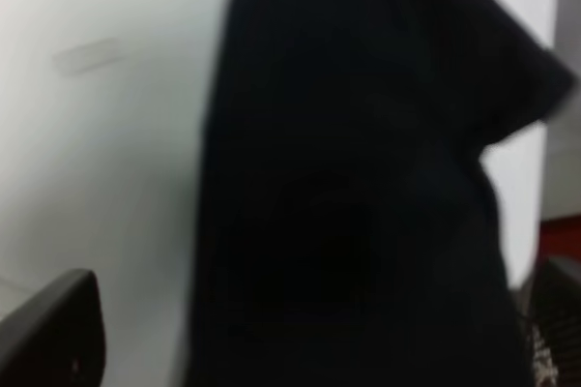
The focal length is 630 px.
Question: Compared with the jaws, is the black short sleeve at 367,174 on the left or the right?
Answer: Right

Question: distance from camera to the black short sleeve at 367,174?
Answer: Approximately 27.4 cm

